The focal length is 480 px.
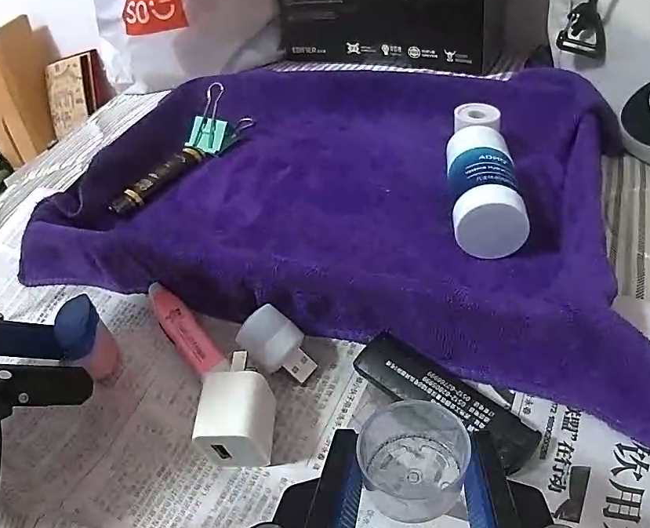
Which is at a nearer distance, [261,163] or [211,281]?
[211,281]

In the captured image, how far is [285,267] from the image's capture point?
7.89 inches

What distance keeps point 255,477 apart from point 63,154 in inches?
17.10

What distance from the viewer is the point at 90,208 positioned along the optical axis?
31.1 centimetres

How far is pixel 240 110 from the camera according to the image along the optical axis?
1.281 feet

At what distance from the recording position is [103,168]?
0.331 meters

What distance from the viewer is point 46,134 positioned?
0.867 m

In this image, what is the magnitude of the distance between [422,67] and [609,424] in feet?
1.217

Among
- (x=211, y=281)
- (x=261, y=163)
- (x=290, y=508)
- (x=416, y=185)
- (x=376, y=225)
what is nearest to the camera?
(x=290, y=508)

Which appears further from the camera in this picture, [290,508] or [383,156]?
[383,156]

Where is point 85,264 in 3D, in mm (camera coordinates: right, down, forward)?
(-148, -3, 271)

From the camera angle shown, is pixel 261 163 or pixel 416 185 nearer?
pixel 416 185

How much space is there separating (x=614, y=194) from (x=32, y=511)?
0.361 metres

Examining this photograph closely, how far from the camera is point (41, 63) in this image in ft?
2.626

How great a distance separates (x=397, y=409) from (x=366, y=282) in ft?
0.217

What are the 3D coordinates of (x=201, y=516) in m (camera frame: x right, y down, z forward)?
(-0.051, 0.094, 0.164)

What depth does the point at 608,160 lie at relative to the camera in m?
0.283

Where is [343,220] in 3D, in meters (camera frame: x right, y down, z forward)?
(0.010, -0.024, 0.268)

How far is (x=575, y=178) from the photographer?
0.227 meters

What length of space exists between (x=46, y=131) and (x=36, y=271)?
746 mm

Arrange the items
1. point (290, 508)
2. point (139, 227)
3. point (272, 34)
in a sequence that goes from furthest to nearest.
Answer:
point (272, 34) > point (139, 227) > point (290, 508)

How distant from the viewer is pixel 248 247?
0.875 feet

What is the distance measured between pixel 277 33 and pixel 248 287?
0.374 metres
